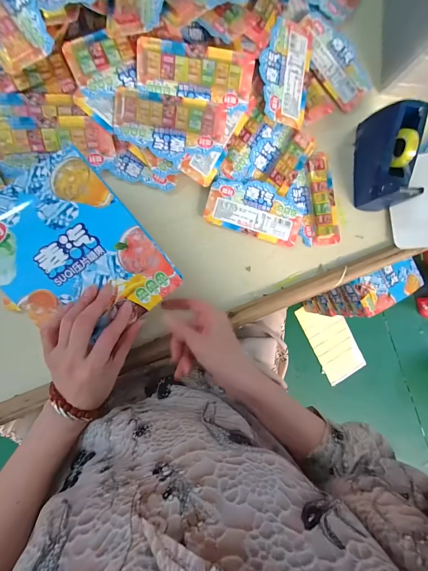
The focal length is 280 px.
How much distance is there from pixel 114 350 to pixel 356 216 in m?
0.417

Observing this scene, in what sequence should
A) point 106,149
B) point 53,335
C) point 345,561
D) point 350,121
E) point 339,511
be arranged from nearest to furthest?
1. point 345,561
2. point 339,511
3. point 53,335
4. point 106,149
5. point 350,121

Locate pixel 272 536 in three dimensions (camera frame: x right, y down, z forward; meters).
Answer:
(0.034, 0.145, 0.162)

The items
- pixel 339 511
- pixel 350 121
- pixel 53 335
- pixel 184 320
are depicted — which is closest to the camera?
pixel 339 511

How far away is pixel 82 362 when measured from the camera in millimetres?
276

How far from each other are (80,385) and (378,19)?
2.239ft

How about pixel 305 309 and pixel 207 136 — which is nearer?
pixel 207 136

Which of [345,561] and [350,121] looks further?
[350,121]

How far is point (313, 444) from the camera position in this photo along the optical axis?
29.5 centimetres

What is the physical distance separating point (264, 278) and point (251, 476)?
282mm

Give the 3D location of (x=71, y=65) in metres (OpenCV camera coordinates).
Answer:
(-0.177, -0.273, 0.348)

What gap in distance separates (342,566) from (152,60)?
0.489 meters

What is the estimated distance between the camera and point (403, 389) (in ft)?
3.802

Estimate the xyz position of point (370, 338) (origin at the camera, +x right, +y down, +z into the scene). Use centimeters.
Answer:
(66.0, 22.2, 118.4)

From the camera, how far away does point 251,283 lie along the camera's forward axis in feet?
1.426

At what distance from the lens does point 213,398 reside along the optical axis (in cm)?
32.5

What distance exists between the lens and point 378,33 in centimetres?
45.9

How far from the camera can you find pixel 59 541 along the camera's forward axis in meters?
0.178

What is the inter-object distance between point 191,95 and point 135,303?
28.2 cm

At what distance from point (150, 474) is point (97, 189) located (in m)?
0.278

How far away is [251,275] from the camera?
1.427 ft

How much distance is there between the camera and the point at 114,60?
35.0 centimetres

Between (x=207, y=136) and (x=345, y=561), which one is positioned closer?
(x=345, y=561)
